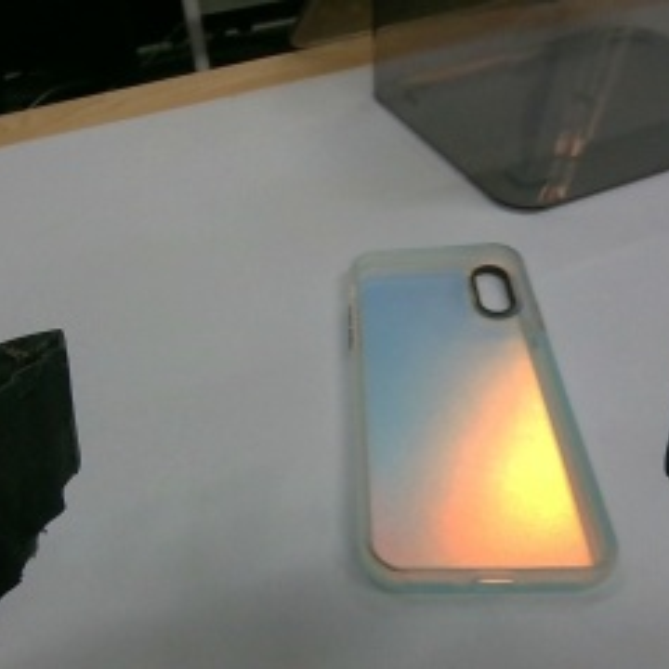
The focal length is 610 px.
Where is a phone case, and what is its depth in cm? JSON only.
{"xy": [480, 505], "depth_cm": 19.4}
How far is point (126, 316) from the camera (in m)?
0.26
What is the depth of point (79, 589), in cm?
18.3
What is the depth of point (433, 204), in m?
0.31
